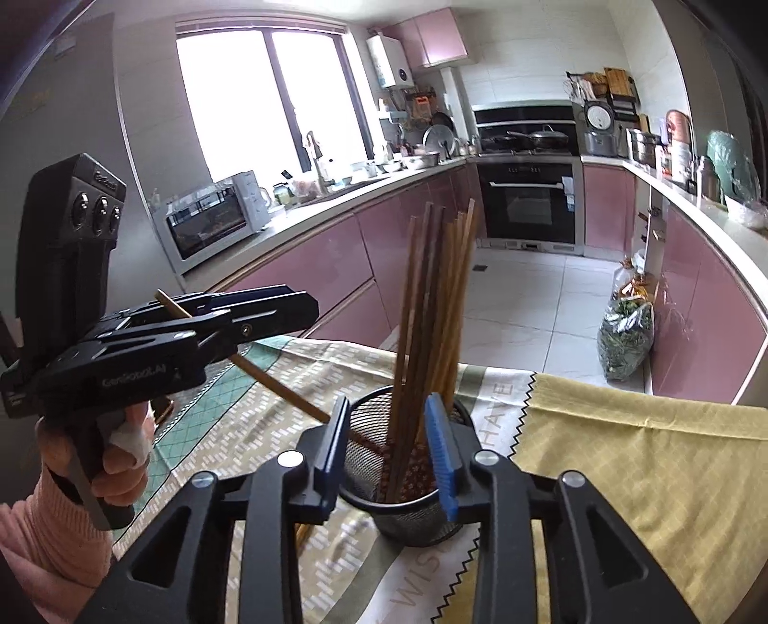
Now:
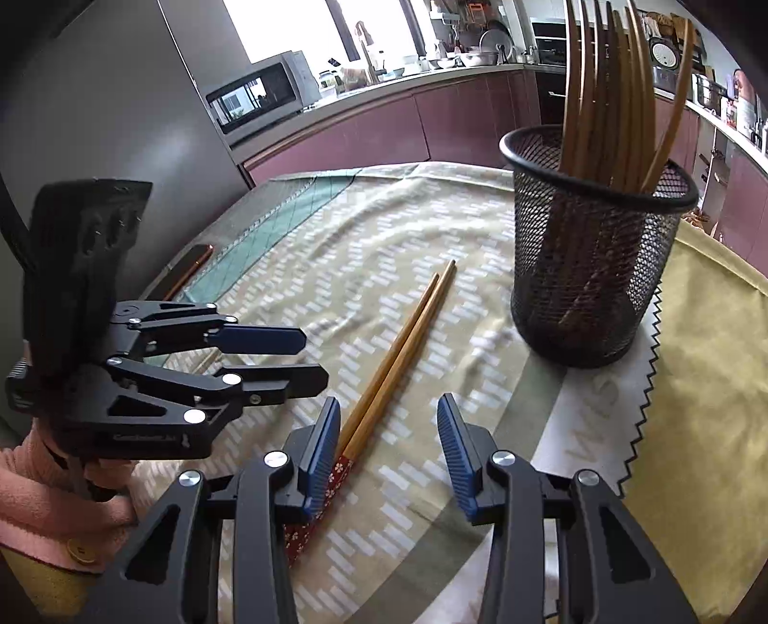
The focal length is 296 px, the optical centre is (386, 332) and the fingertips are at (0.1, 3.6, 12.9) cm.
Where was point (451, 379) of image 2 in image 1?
[327, 550]
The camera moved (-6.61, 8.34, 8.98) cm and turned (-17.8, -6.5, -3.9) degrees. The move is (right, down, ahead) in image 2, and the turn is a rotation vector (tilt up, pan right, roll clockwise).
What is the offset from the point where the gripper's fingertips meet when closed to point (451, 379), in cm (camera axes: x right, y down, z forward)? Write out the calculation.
In image 1: (327, 550)
Lens distortion: too large to triangulate
Estimated depth ≈ 14.7 cm
Right of the camera = (x - centre x) · depth / focal length = (451 - 386) · 14.7 / 296 = 3.2 cm
Down from the camera = (y - centre y) · depth / focal length = (379 - 332) · 14.7 / 296 = 2.3 cm
From the fingertips = (right, down, depth) - fingertips = (3.2, 2.3, 14.7) - (0.1, 3.6, 12.9) = (3.1, -1.3, 1.8) cm
Would closing now pinch that exact spot? no
